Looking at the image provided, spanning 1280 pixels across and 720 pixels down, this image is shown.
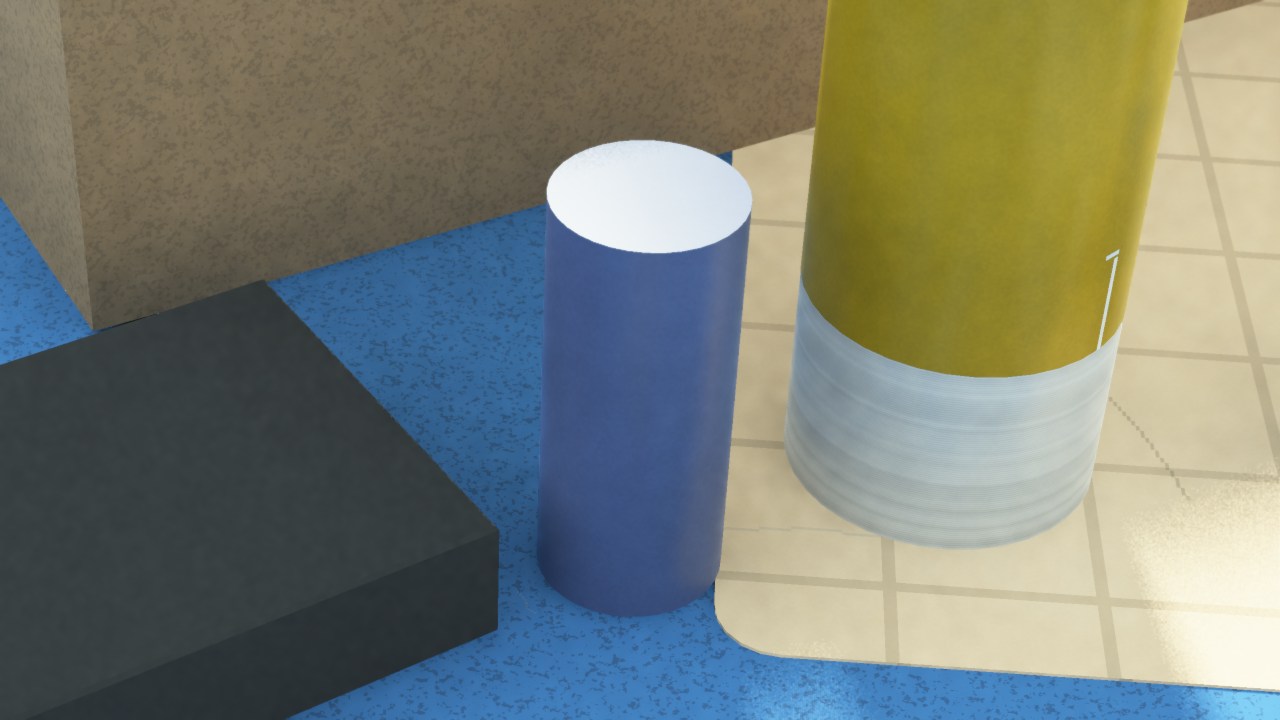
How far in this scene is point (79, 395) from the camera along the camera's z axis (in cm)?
44.5

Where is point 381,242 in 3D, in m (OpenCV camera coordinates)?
(-0.055, -0.025, 0.527)

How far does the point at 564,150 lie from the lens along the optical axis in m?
0.54

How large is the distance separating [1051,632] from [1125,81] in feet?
0.33

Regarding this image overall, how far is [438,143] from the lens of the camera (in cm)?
52.1

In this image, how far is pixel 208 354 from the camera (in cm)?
45.7

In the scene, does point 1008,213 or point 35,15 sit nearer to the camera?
point 1008,213

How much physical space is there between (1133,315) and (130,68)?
211mm

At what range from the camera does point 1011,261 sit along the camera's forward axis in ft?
1.38

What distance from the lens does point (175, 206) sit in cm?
49.4

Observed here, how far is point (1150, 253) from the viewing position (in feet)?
1.77

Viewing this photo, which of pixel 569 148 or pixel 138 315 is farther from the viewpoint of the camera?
pixel 569 148

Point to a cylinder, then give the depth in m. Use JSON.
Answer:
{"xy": [639, 373], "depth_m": 0.408}

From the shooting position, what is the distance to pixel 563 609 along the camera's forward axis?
44.2cm

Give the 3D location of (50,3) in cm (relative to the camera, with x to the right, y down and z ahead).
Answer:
(-10.9, -6.6, 46.1)

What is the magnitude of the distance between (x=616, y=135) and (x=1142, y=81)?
6.41 inches

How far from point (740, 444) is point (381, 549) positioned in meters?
0.09

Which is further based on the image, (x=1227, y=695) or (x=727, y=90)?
(x=727, y=90)
